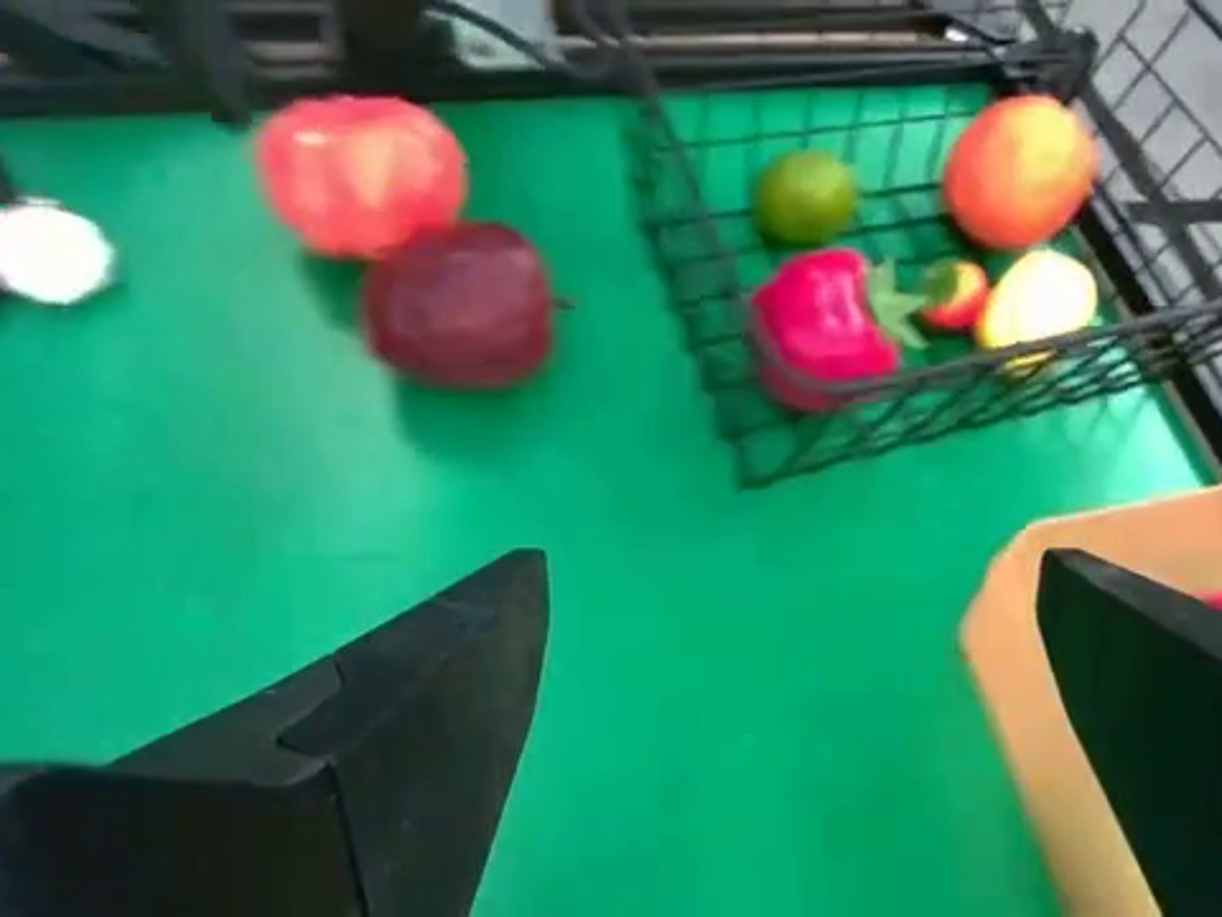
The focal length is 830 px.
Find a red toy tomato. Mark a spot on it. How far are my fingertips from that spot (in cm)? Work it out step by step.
Where the fingertips would meet: at (816, 593), depth ~ 10.9 cm
Red toy tomato: at (365, 166), depth ~ 33.3 cm
Ahead = object depth - fingertip depth = 33.3 - 10.9 = 22.4 cm
Right of the fingertips ~ -16.0 cm
Down from the fingertips ~ -13.4 cm
Distance = sqrt(ahead**2 + right**2 + down**2) = sqrt(22.4**2 + (-16.0)**2 + (-13.4)**2) = 30.6 cm
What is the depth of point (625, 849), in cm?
28.2
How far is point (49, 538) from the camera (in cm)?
30.0
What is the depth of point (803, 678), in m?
0.322
